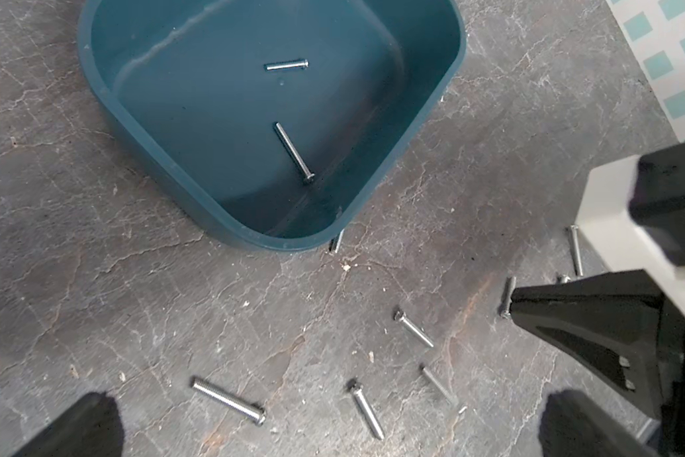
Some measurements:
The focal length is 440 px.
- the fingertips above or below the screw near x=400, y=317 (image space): below
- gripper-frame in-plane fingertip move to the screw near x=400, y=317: right 5.1 cm / down 12.9 cm
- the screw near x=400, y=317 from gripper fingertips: 21.2 cm
